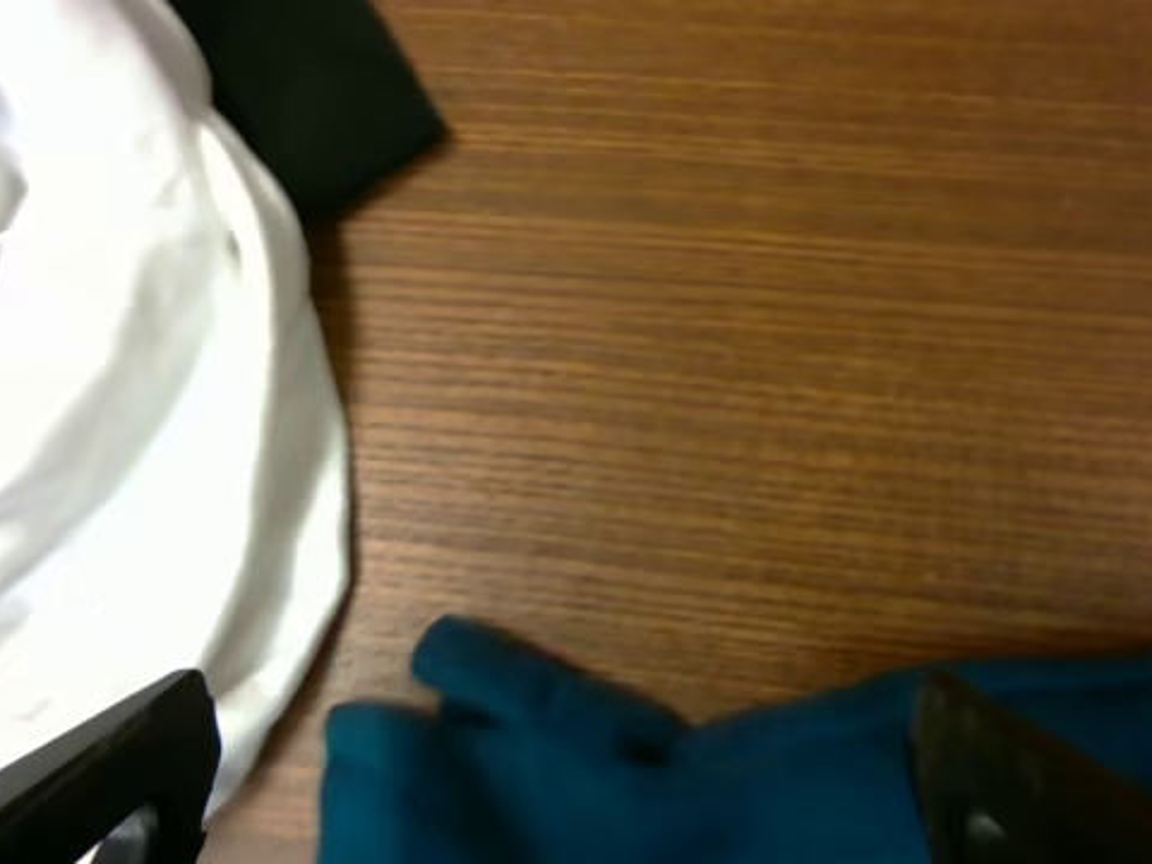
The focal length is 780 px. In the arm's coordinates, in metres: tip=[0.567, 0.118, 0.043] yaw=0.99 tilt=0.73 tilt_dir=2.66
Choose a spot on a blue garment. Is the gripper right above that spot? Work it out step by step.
Blue garment: at (553, 771)
Spot straight below the gripper: (582, 691)
Gap right in the image ≈ -0.005 m
Gap up in the image ≈ -0.014 m
Image right, in the arm's axes = (cos(yaw), sin(yaw)) = (cos(0.99), sin(0.99)) = (0.549, 0.836)
Image up, in the arm's axes = (-sin(yaw), cos(yaw)) = (-0.836, 0.549)
Move = gap right · image right + gap up · image up = -0.005 · (0.549, 0.836) + (-0.014) · (-0.836, 0.549) = (0.009, -0.012) m
Goal = tip + move = (0.567, 0.118) + (0.009, -0.012) = (0.576, 0.106) m
Distance to move = √(0.009² + (-0.012)²) = 0.015 m
Lined up (within 0.02 m)? 0.015 < 0.02, so yes
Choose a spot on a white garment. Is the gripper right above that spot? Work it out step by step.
White garment: at (73, 445)
Spot straight below the gripper: (582, 691)
Gap right in the image ≈ -0.090 m
Gap up in the image ≈ 0.040 m
Image right, in the arm's axes = (cos(yaw), sin(yaw)) = (cos(0.99), sin(0.99)) = (0.549, 0.836)
Image up, in the arm's axes = (-sin(yaw), cos(yaw)) = (-0.836, 0.549)
Move = gap right · image right + gap up · image up = -0.090 · (0.549, 0.836) + 0.040 · (-0.836, 0.549) = (-0.083, -0.053) m
Goal = tip + move = (0.567, 0.118) + (-0.083, -0.053) = (0.484, 0.065) m
Distance to move = √((-0.083)² + (-0.053)²) = 0.098 m
Lined up (within 0.02 m)? 0.098 ≥ 0.02, so no
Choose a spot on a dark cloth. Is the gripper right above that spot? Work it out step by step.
Dark cloth: at (322, 104)
Spot straight below the gripper: (582, 691)
Gap right in the image ≈ -0.058 m
Gap up in the image ≈ 0.123 m
Image right, in the arm's axes = (cos(yaw), sin(yaw)) = (cos(0.99), sin(0.99)) = (0.549, 0.836)
Image up, in the arm's axes = (-sin(yaw), cos(yaw)) = (-0.836, 0.549)
Move = gap right · image right + gap up · image up = -0.058 · (0.549, 0.836) + 0.123 · (-0.836, 0.549) = (-0.135, 0.019) m
Goal = tip + move = (0.567, 0.118) + (-0.135, 0.019) = (0.432, 0.137) m
Distance to move = √((-0.135)² + 0.019²) = 0.136 m
Lined up (within 0.02 m)? 0.136 ≥ 0.02, so no
